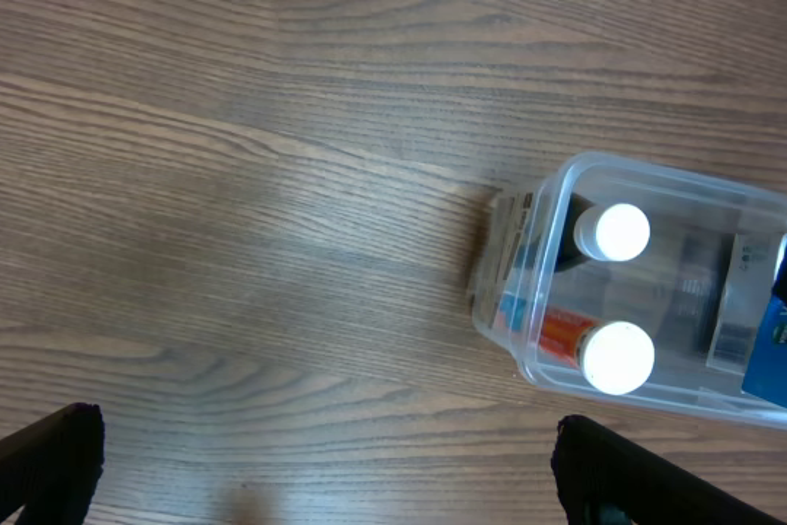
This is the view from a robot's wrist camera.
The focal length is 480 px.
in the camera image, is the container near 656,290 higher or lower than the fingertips higher
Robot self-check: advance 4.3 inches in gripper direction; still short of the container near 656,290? yes
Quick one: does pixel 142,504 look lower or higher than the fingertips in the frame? lower
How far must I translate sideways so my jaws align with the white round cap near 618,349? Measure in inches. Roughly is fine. right 5
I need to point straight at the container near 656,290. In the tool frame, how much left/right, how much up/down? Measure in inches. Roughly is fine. right 10, then down 4
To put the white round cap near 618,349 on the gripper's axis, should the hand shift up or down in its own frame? down
